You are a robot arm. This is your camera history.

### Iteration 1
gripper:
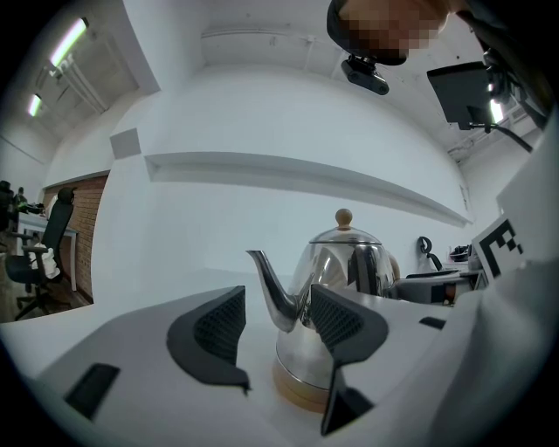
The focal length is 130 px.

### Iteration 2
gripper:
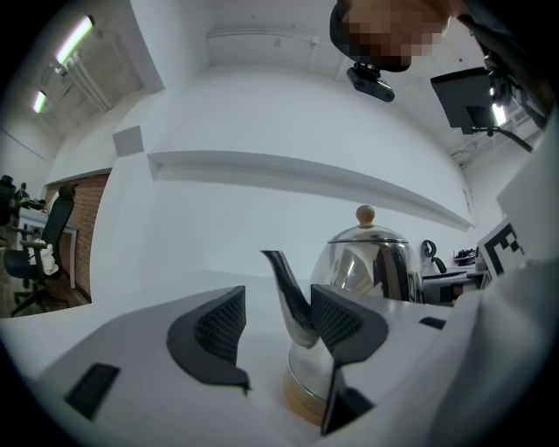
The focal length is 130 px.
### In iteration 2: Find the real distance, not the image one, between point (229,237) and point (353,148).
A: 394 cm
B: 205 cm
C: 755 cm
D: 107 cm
D

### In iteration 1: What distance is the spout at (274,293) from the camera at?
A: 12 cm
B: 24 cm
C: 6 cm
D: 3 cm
A

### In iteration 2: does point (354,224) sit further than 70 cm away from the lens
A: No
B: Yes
B

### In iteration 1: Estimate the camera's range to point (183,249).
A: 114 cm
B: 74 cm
B

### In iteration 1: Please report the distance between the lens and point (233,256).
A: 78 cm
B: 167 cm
A

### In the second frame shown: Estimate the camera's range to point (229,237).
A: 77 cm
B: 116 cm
A

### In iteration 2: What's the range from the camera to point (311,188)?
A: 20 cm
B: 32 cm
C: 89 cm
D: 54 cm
C

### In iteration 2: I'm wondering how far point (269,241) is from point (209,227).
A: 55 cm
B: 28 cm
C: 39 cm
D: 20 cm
C

